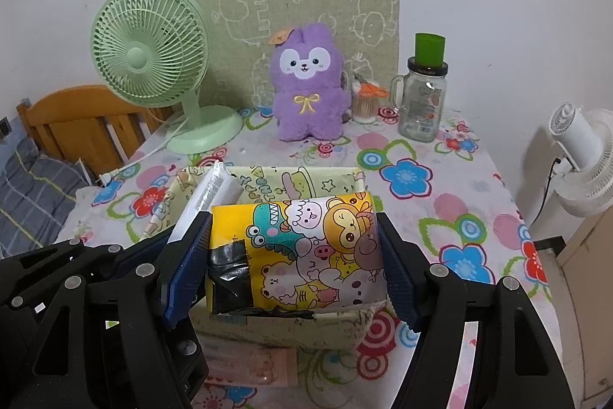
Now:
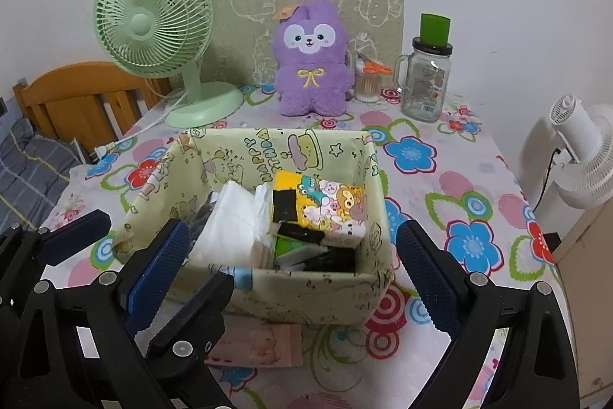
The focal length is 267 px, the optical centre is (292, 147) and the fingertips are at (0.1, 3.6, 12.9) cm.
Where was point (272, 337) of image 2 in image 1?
[270, 360]
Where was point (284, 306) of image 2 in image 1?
[278, 336]
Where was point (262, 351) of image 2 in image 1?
[260, 372]
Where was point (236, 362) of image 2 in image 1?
[237, 381]
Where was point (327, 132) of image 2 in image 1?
[319, 167]
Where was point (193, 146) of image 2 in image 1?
[192, 183]
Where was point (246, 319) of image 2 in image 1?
[246, 344]
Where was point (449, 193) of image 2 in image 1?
[443, 217]
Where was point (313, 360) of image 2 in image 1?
[307, 381]
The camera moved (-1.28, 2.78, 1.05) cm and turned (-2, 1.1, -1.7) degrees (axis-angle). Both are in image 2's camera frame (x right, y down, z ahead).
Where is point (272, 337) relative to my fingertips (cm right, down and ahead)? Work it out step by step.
In image 1: (270, 360)
Lens distortion: too large to triangulate
Estimated depth ≈ 17.8 cm
Right of the camera ≈ -1.6 cm
Down from the camera ≈ 15.5 cm
From the fingertips = (right, down, depth) - fingertips = (-1.6, 15.5, 17.8) - (0.1, 3.6, 12.9) = (-1.7, 11.9, 4.9) cm
Between the fingers? no
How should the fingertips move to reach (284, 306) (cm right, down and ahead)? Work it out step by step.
In image 1: (278, 336)
Lens distortion: too large to triangulate
Estimated depth ≈ 16.2 cm
Right of the camera ≈ -0.6 cm
Down from the camera ≈ 11.0 cm
From the fingertips = (right, down, depth) - fingertips = (-0.6, 11.0, 16.2) - (0.1, 3.6, 12.9) = (-0.7, 7.4, 3.3) cm
Between the fingers? no
